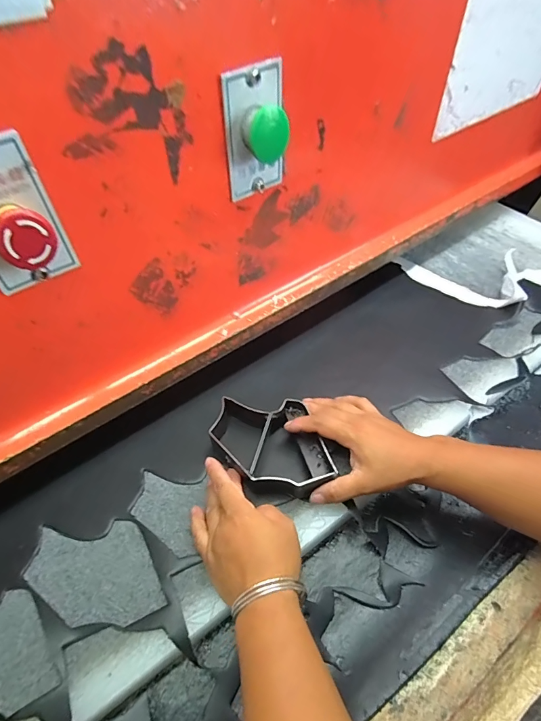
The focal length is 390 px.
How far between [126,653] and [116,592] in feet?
0.181

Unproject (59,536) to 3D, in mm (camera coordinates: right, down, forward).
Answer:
(-212, 181, 370)

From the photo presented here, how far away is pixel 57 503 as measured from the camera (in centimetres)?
39.1

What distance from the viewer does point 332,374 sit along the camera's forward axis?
52.0 cm

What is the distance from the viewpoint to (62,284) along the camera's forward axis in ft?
1.135

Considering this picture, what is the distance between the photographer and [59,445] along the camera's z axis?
0.389 metres

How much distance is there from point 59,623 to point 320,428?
11.98 inches

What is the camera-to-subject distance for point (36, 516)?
0.381 metres

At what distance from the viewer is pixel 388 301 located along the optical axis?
61.2 centimetres

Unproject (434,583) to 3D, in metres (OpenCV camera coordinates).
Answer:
(0.166, 0.227, 0.353)

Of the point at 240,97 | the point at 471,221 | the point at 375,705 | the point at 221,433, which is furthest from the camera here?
the point at 471,221

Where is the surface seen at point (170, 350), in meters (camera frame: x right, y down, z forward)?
(-0.110, -0.002, 0.452)

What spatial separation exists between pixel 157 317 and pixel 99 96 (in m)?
0.173

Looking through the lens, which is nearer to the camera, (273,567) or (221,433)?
(273,567)

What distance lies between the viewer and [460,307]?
61.3 cm

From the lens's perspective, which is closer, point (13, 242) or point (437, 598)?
point (13, 242)

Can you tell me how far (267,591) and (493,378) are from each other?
1.315 ft

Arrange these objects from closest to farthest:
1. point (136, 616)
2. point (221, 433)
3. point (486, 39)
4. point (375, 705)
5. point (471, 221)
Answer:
point (375, 705) → point (136, 616) → point (221, 433) → point (486, 39) → point (471, 221)

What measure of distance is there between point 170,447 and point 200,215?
0.236m

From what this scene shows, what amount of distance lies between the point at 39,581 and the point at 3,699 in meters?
0.094

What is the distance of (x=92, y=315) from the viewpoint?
0.380 meters

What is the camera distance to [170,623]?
31.0cm
